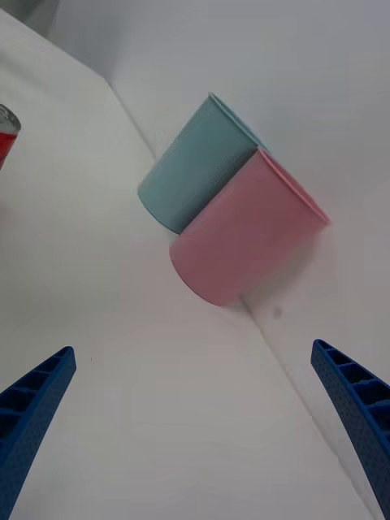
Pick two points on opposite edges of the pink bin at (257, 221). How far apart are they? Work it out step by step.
Real size: about 15.0 cm
Opposite edges: (210, 201), (276, 267)
Size in pixels = sqrt((276 - 210)^2 + (267 - 201)^2) = 93 px
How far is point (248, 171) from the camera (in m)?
0.47
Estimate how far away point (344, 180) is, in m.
0.54
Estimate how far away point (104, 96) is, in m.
0.89
